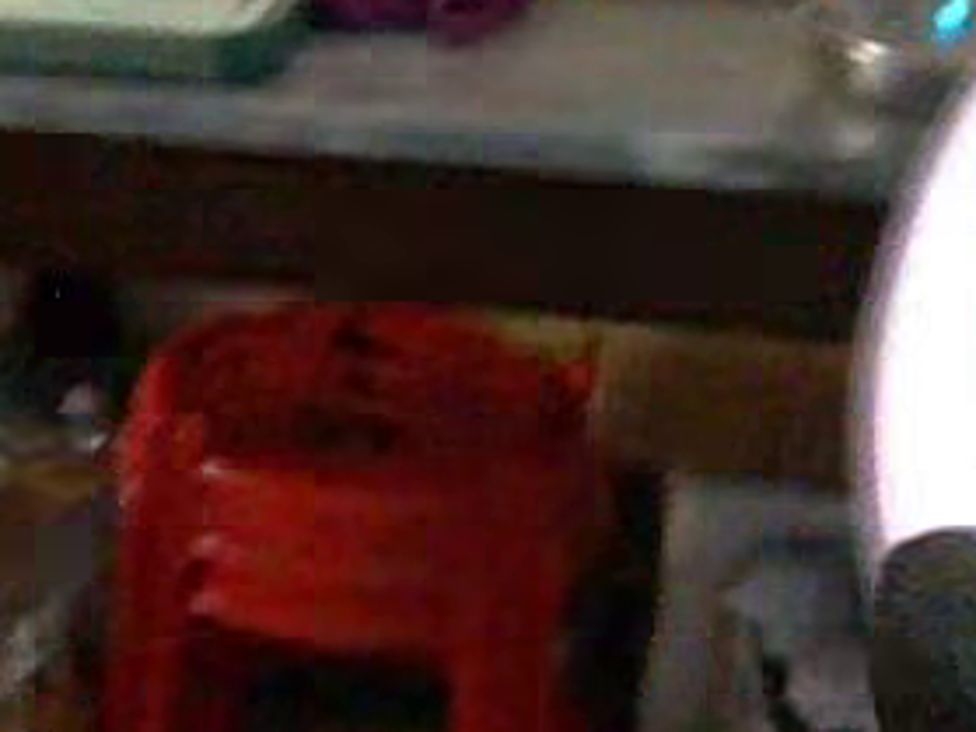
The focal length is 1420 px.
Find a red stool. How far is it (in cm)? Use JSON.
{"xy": [351, 611], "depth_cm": 86.4}
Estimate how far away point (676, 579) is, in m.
1.165
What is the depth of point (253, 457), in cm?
88.6
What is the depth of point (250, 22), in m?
0.655
